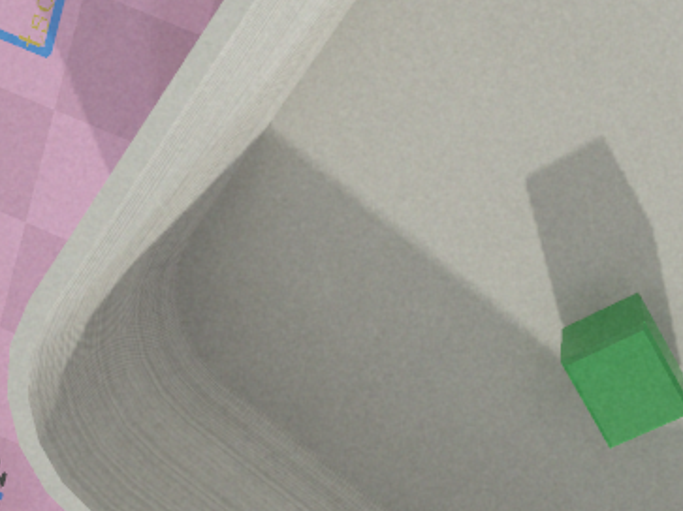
camera depth of the spot at (505, 181):
22.5 centimetres
distance camera to the spot at (565, 290):
22.9 centimetres
camera-to-block at (625, 371) distance:
20.4 centimetres
closer one (the spot at (209, 85), the spot at (512, 457)):
the spot at (209, 85)
Distance (the spot at (505, 181), the block at (625, 371)):
5.9 centimetres
